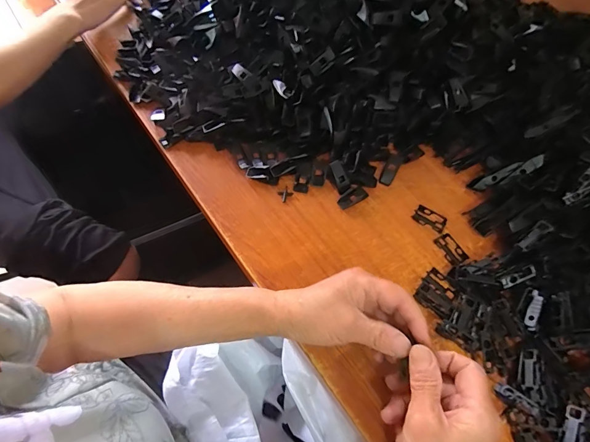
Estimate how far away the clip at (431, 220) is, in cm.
43.4
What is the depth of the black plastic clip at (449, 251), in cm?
41.7
